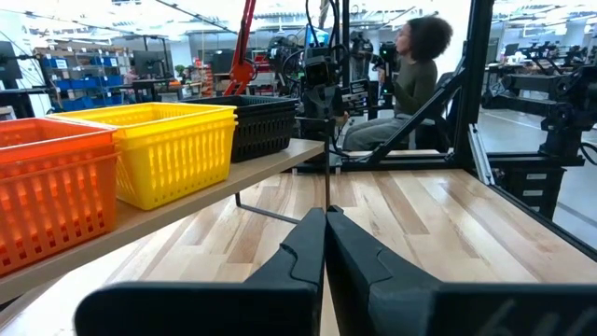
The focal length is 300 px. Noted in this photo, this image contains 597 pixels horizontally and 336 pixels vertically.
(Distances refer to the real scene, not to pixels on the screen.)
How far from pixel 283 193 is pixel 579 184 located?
326.0 centimetres

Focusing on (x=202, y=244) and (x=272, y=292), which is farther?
(x=202, y=244)

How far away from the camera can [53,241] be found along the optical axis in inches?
7.07

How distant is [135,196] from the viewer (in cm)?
23.6

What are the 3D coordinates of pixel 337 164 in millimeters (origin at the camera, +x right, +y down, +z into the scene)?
(91, -14, 753)

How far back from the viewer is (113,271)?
40.9 centimetres

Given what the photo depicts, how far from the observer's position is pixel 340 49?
604 millimetres

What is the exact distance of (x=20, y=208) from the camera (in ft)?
0.53

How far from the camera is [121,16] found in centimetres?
397.5

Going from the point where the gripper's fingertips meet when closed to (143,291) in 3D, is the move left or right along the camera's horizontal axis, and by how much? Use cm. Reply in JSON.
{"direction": "left", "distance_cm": 2.8}

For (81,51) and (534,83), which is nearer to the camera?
(534,83)

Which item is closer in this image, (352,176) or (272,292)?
(272,292)

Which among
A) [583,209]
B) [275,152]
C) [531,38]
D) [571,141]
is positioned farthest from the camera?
[531,38]

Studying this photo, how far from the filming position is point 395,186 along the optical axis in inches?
25.92

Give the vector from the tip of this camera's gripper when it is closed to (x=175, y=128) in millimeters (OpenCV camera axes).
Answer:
(-107, -51, 124)

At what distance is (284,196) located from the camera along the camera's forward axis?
62.8cm

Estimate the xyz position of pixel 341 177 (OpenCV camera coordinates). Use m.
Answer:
(0.099, 0.018, 0.724)

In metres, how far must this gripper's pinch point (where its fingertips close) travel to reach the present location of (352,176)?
0.62

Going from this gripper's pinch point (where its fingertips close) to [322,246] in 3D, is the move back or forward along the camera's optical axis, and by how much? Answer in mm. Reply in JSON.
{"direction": "back", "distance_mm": 35}

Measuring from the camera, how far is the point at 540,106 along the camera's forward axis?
75.7 cm

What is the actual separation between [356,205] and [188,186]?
0.38m

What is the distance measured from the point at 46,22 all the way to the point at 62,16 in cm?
20.5

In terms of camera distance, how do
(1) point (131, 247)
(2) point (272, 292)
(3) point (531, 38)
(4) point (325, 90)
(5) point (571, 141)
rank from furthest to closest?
1. (3) point (531, 38)
2. (5) point (571, 141)
3. (4) point (325, 90)
4. (1) point (131, 247)
5. (2) point (272, 292)

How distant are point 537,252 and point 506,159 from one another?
0.41m

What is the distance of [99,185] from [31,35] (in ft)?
15.99

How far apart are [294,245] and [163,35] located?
15.728ft

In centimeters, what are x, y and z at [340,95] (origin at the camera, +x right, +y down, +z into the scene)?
(7.7, -14.6, 59.0)
